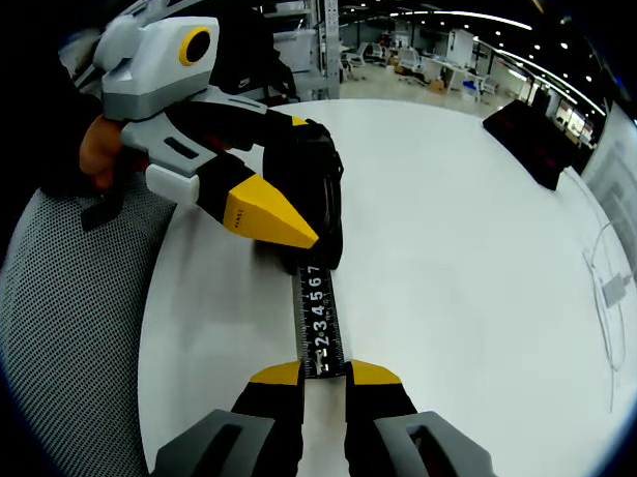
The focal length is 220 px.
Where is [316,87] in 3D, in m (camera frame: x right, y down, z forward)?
(-0.019, -0.852, 1.023)

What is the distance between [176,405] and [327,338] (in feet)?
0.444

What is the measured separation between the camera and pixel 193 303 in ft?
0.518

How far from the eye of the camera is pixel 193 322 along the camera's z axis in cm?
14.8

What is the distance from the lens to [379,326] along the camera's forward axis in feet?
0.456

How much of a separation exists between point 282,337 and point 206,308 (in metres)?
0.069

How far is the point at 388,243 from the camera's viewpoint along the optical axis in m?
0.182

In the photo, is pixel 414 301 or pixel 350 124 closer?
pixel 414 301

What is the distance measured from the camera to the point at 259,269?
0.175 m

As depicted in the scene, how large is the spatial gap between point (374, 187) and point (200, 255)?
19.2cm

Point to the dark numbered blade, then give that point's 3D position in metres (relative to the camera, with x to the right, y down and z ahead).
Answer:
(320, 310), at (0.001, 0.043, 0.126)

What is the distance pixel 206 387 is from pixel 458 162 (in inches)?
15.13

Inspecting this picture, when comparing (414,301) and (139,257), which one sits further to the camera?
(139,257)

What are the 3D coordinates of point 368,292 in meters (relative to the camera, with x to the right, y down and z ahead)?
(0.037, 0.040, 0.156)

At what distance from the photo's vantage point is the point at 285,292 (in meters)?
0.162

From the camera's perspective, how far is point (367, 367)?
3.58 inches

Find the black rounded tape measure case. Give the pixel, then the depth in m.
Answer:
(318,186), 0.148 m

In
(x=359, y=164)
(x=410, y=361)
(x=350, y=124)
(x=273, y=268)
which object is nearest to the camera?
(x=410, y=361)

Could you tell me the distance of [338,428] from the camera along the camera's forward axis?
0.096 meters
